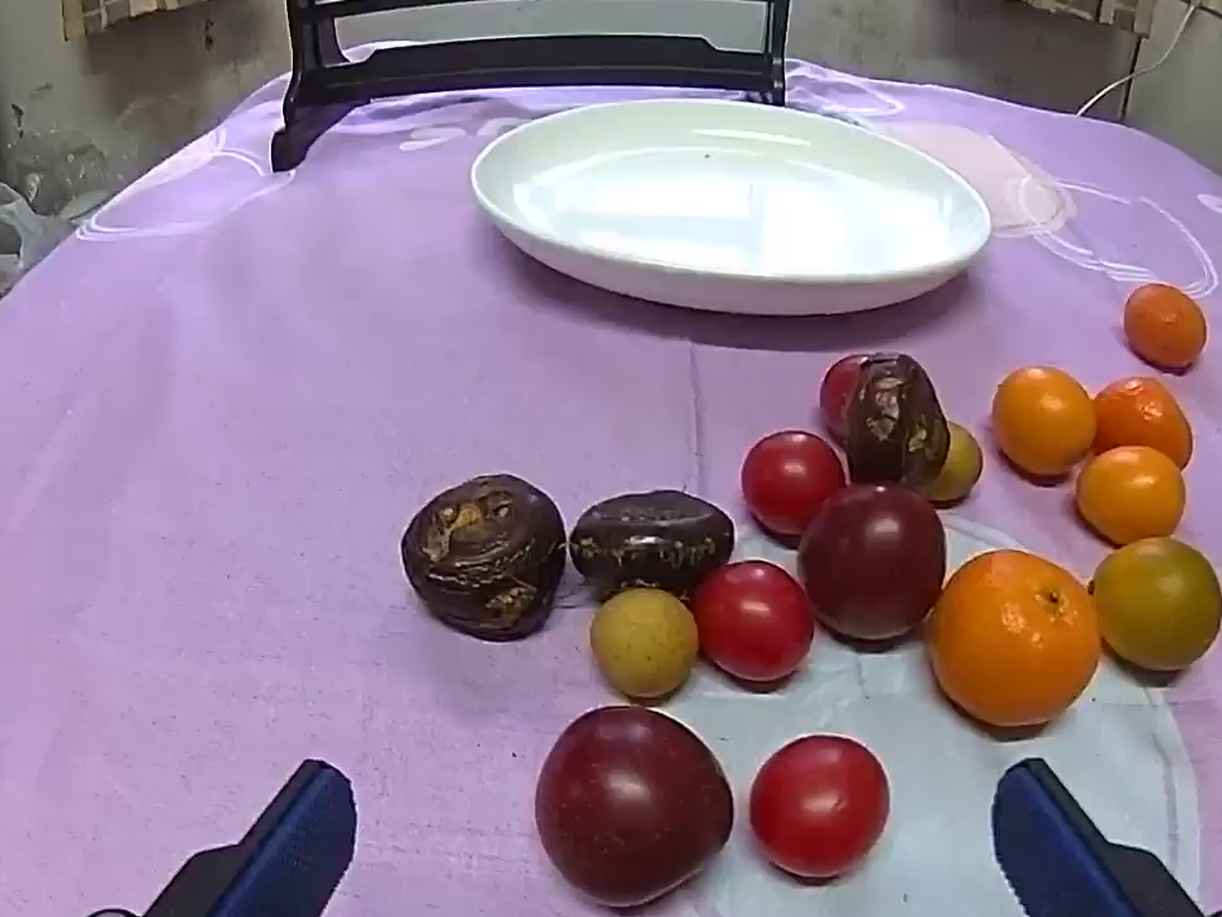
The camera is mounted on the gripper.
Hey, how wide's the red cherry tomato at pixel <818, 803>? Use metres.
roughly 0.031 metres

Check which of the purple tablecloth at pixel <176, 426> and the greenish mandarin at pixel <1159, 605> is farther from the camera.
The purple tablecloth is further away.

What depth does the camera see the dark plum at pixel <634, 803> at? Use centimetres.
Maybe 13.7 centimetres.

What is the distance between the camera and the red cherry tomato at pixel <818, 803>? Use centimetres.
The depth is 15.0 centimetres.

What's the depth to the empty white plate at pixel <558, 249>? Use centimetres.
28.0 centimetres, roughly.

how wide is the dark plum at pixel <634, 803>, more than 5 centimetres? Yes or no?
no

